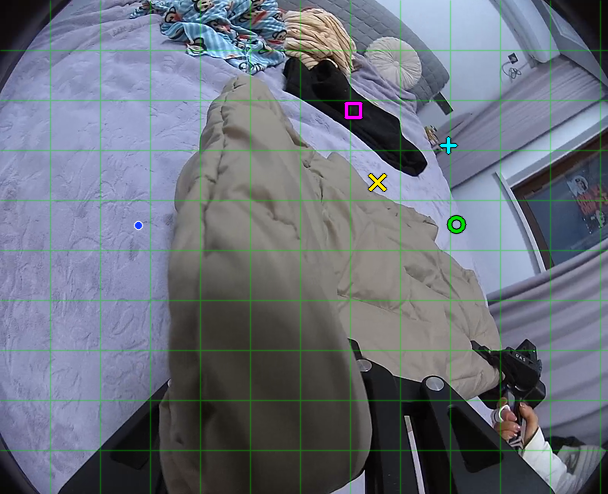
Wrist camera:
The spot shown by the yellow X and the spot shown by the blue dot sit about 42 cm from each other.
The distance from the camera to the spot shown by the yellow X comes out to 44 cm.
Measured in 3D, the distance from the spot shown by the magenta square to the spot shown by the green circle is 54 cm.
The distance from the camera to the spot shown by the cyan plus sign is 143 cm.
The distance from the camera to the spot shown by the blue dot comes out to 16 cm.
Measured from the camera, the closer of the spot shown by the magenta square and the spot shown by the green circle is the spot shown by the magenta square.
